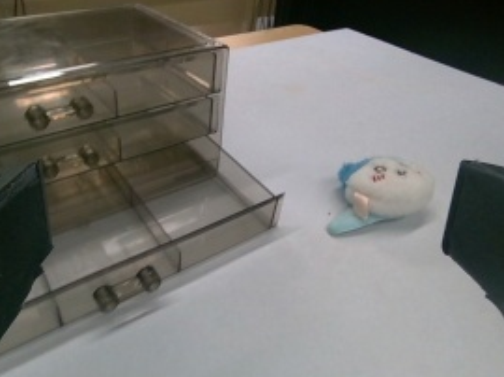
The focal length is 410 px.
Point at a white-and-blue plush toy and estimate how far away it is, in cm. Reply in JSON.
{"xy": [389, 185], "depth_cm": 26.9}
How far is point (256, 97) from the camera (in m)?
0.440
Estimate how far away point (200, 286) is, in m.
0.232
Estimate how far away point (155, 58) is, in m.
0.249
